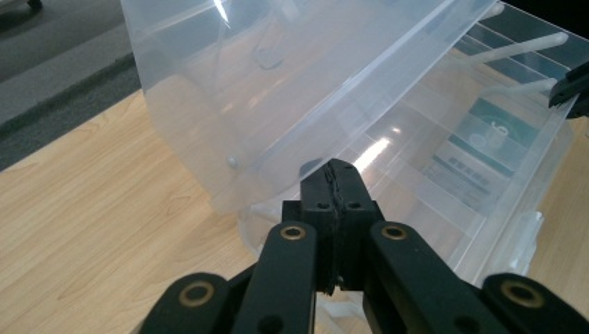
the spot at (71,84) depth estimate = 119.8cm
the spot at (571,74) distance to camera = 22.2cm
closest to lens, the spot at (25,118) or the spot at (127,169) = The spot at (127,169)
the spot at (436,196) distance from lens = 36.1cm
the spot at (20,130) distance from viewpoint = 108.2cm
